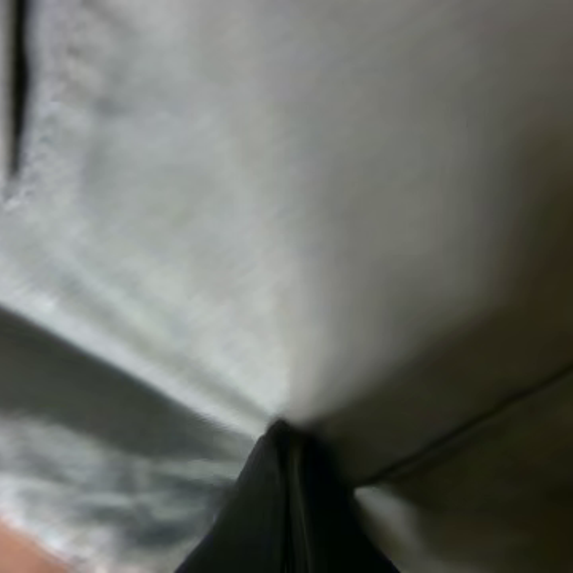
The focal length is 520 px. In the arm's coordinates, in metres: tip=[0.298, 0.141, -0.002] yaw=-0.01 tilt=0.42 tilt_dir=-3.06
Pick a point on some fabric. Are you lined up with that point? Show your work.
Fabric: at (257, 190)
Going straight down, the gripper lands at: (309, 431)
Offset right in the picture ≈ -0.009 m
Offset up in the picture ≈ 0.050 m
Picture right, in the arm's axes = (cos(yaw), sin(yaw)) = (cos(-0.01), sin(-0.01)) = (1.000, -0.010)
Picture up, in the arm's axes = (-sin(yaw), cos(yaw)) = (0.010, 1.000)
Move = offset right · picture right + offset up · picture up = -0.009 · (1.000, -0.010) + 0.050 · (0.010, 1.000) = (-0.008, 0.050) m
Goal = tip + move = (0.298, 0.141) + (-0.008, 0.050) = (0.290, 0.191) m
Distance to move = √((-0.008)² + 0.050²) = 0.051 m
Lined up (within 0.02 m)? 0.051 ≥ 0.02, so no
